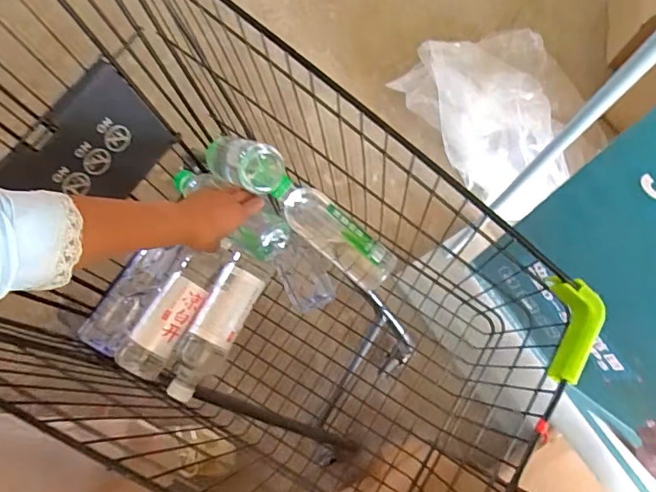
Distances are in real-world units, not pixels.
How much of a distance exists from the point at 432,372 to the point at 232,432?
0.275 metres

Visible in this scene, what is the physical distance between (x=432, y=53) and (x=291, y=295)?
77.9 centimetres

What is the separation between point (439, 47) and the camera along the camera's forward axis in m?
1.201

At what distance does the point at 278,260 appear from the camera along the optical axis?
0.721 metres

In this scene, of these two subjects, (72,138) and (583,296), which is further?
(72,138)

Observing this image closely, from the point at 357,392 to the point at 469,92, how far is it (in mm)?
803

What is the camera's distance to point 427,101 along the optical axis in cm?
117.5

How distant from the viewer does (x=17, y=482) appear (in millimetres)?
537

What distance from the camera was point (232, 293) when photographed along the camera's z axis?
2.180ft

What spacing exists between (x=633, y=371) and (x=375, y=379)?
41.6 cm

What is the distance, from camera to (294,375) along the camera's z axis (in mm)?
684

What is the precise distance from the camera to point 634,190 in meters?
0.541

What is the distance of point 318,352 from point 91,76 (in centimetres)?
44.9

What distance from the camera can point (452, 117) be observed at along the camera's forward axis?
3.752 ft

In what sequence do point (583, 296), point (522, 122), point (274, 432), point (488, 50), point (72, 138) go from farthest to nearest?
point (488, 50) → point (522, 122) → point (274, 432) → point (72, 138) → point (583, 296)

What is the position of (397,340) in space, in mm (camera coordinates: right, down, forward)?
(97, 131, 678)

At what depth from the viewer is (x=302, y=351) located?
2.275 feet

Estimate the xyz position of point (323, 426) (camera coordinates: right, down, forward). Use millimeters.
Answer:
(-6, 241, 656)

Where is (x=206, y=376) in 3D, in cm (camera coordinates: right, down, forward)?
(-16.7, 18.1, 68.1)

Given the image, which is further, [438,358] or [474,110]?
[474,110]

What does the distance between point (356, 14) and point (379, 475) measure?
118.1 cm

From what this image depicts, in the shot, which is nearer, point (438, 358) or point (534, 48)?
point (438, 358)

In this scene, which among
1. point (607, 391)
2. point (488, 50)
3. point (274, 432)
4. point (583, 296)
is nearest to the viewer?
point (583, 296)
